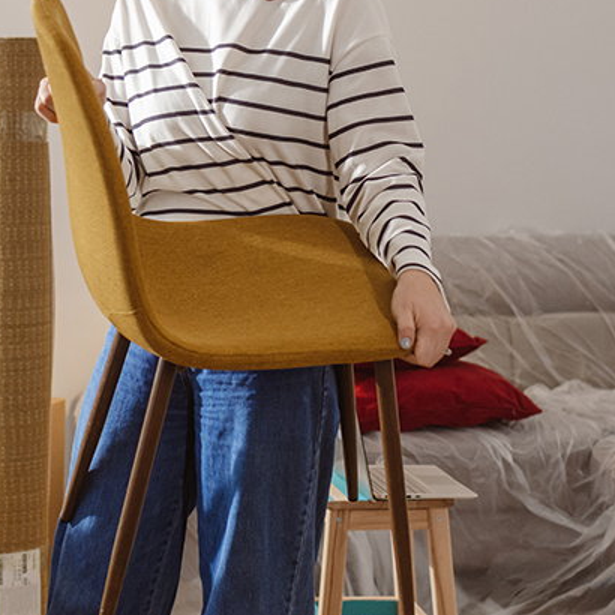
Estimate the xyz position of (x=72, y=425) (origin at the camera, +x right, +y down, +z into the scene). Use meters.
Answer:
(-0.52, 0.26, 3.63)

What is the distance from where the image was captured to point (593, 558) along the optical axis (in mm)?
3151

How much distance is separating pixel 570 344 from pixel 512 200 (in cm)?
45

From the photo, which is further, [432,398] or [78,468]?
[432,398]

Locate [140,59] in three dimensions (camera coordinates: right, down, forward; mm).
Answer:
(-182, -269, 1803)

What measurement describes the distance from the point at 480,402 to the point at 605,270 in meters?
0.72

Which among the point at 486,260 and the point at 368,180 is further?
the point at 486,260

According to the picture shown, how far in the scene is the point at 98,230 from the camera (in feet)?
5.37

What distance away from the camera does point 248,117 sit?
175cm

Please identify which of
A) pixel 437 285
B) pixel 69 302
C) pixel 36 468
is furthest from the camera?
pixel 69 302

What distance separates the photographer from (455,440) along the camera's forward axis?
10.5 feet

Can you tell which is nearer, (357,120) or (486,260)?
(357,120)

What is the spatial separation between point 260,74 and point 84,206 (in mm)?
242

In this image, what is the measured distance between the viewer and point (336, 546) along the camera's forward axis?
2554mm

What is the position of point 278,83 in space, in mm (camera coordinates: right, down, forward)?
(-31, -234, 1744)

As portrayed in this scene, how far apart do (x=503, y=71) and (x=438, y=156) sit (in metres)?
0.26

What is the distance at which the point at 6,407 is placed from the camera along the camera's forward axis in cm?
286

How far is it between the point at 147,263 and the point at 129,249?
0.08 meters

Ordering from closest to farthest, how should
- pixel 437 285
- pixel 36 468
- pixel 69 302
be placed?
pixel 437 285, pixel 36 468, pixel 69 302

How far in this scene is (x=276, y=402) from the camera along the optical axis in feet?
5.87

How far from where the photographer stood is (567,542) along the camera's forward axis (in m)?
3.19

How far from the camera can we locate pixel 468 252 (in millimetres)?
3795

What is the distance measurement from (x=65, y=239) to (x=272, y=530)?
2032 millimetres
